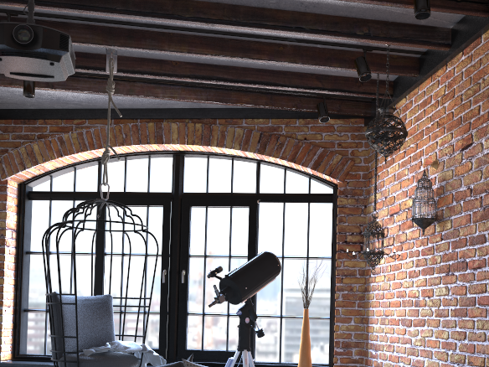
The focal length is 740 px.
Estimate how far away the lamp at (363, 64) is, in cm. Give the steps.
Edges: (359, 56), (366, 82)
Real span ~ 17.1 cm
Span in the image = sqrt((366 - 359)**2 + (82 - 56)**2) = 27 px
Distance = focal length * real span / span in the image = 740 * 17.1 / 27 = 468.7 cm
